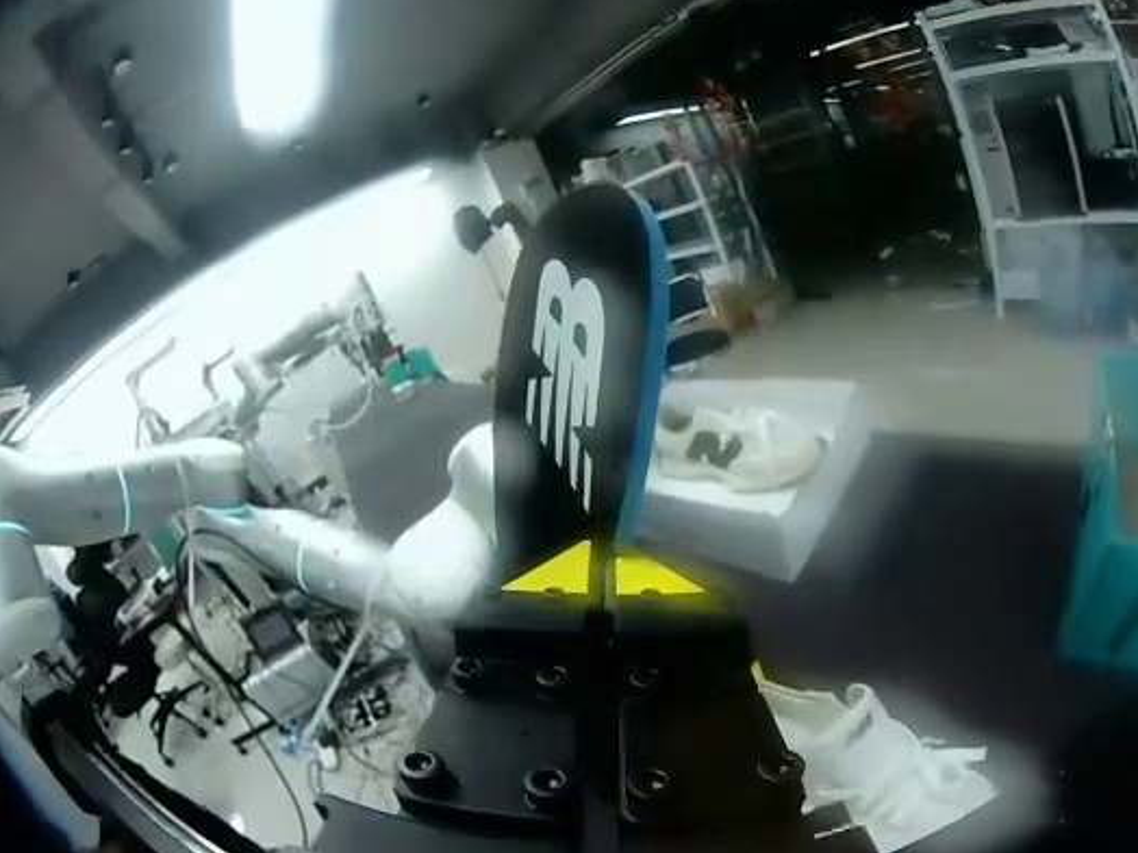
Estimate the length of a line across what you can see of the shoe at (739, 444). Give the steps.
Actual size: about 11.7 cm
Edge pixels: (738, 491), (740, 411)
Apparent size = sqrt((740 - 738)^2 + (491 - 411)^2) = 80 px
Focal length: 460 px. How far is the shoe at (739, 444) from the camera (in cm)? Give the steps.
Depth = focal length * actual size / apparent size = 460 * 11.7 / 80 = 67.3 cm
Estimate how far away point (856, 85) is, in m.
2.990
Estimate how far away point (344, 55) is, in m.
2.507
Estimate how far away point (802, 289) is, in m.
3.672
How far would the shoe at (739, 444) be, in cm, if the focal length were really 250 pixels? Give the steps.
Depth = focal length * actual size / apparent size = 250 * 11.7 / 80 = 36.6 cm
